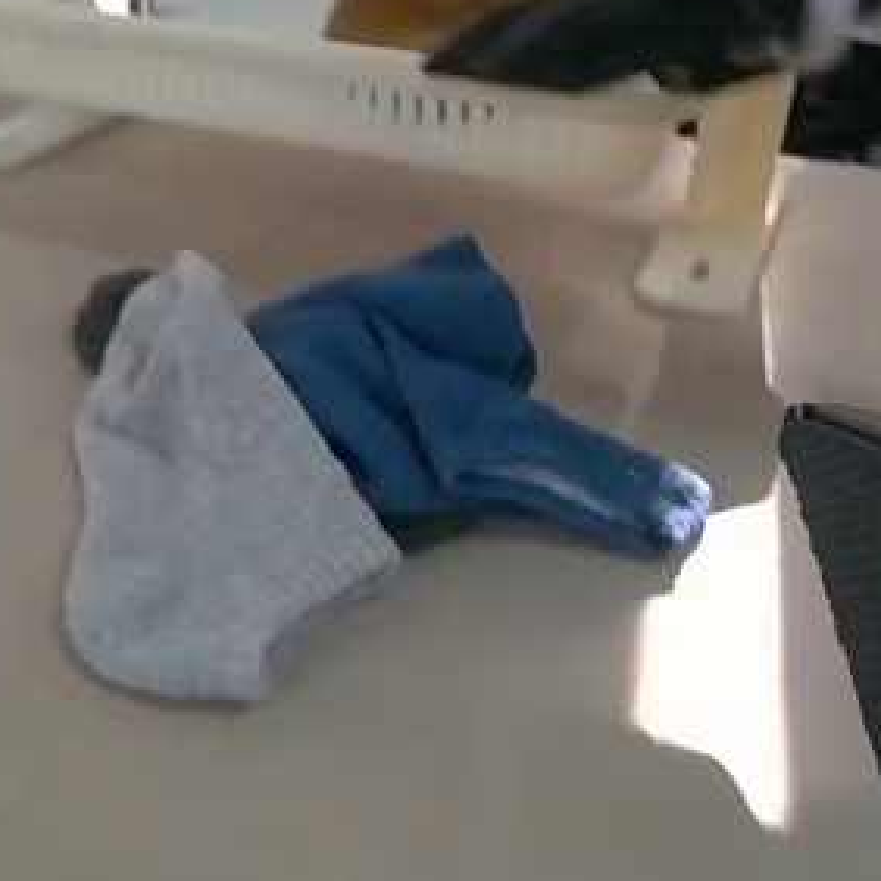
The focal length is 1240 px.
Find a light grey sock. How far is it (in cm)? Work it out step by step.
Pixel: (229, 529)
Opposite edges: (70, 574), (307, 421)
Size in pixels = √((307 − 70)² + (574 − 421)²) = 282 px
Real size ≈ 8.2 cm
Distance from the camera = focal length × real size ÷ size in pixels = 1240 × 8.2 ÷ 282 = 36.1 cm
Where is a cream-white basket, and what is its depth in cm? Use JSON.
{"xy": [229, 51], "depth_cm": 51.0}
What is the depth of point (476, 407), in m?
0.371
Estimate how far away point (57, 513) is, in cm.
38.0
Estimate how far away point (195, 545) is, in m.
0.345
